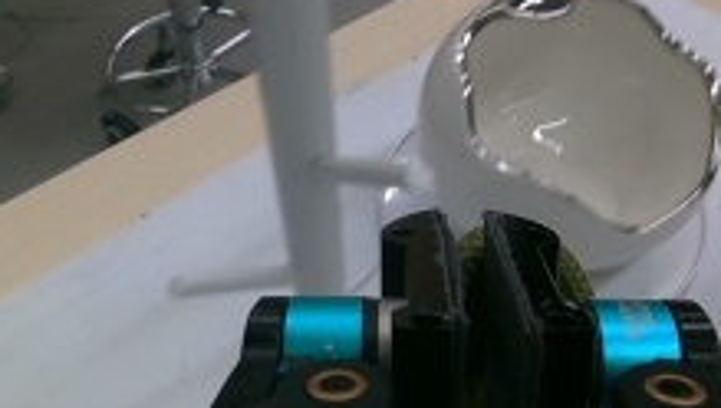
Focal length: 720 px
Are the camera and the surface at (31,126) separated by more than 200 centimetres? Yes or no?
no
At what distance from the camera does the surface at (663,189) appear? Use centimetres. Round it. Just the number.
31
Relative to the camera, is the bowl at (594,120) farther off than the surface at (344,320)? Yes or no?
yes
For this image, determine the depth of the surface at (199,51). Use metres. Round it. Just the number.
1.31
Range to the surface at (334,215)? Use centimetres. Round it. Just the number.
23
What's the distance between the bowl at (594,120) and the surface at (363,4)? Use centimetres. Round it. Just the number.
144
